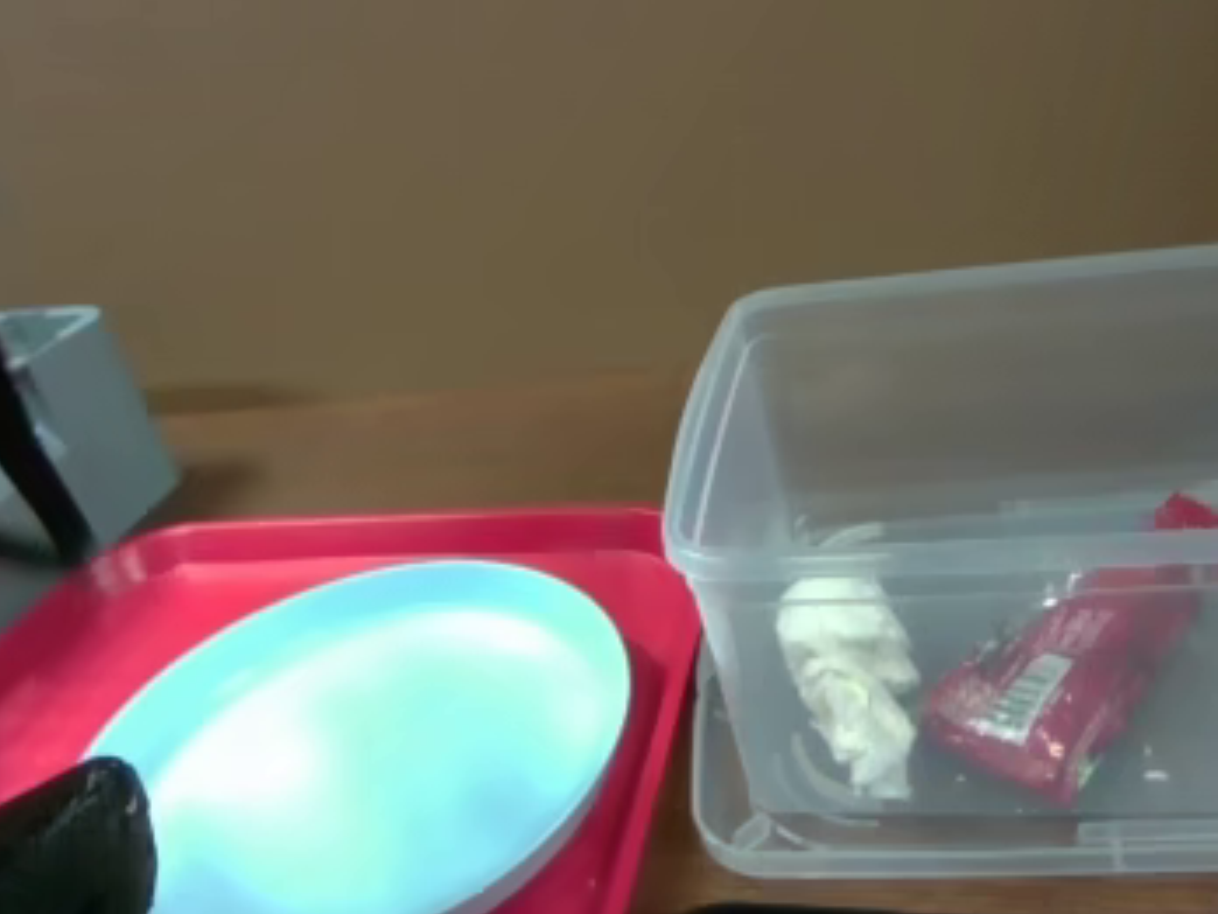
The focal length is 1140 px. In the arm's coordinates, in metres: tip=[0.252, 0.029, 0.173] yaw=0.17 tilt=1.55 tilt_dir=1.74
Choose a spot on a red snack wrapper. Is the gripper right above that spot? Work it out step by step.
Red snack wrapper: pixel (1030, 705)
Going straight down, the gripper lands: below the image
Error right in the image ≈ 0.064 m
Error up in the image ≈ 0.155 m
Image right, in the arm's axes = (cos(yaw), sin(yaw)) = (cos(0.17), sin(0.17)) = (0.986, 0.169)
Image up, in the arm's axes = (-sin(yaw), cos(yaw)) = (-0.169, 0.986)
Move = error right · image right + error up · image up = 0.064 · (0.986, 0.169) + 0.155 · (-0.169, 0.986) = (0.037, 0.164) m
New position = tip + move = (0.252, 0.029) + (0.037, 0.164) = (0.289, 0.193) m
Distance to move = √(0.037² + 0.164²) = 0.168 m
Lined up (within 0.02 m)? 0.168 ≥ 0.02, so no
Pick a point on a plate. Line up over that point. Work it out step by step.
Plate: pixel (369, 747)
Going straight down, the gripper lands: below the image
Error right in the image ≈ -0.141 m
Error up in the image ≈ 0.224 m
Image right, in the arm's axes = (cos(yaw), sin(yaw)) = (cos(0.17), sin(0.17)) = (0.986, 0.169)
Image up, in the arm's axes = (-sin(yaw), cos(yaw)) = (-0.169, 0.986)
Move = error right · image right + error up · image up = -0.141 · (0.986, 0.169) + 0.224 · (-0.169, 0.986) = (-0.177, 0.197) m
New position = tip + move = (0.252, 0.029) + (-0.177, 0.197) = (0.075, 0.226) m
Distance to move = √((-0.177)² + 0.197²) = 0.265 m
Lined up to begin with (within 0.02 m)? 0.265 ≥ 0.02, so no
